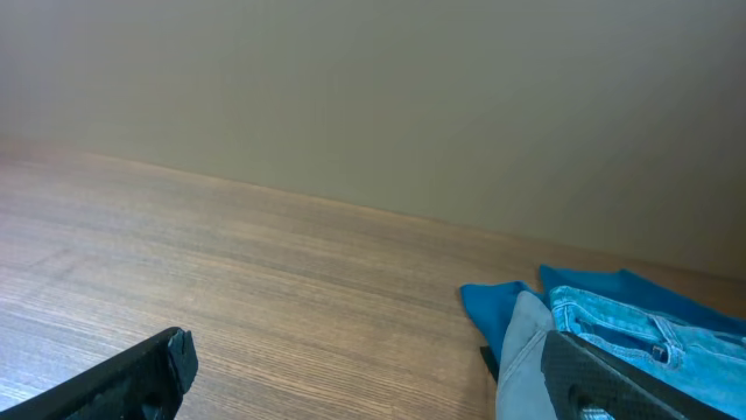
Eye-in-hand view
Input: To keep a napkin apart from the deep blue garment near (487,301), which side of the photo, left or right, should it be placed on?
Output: left
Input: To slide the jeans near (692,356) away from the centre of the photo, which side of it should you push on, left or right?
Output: left
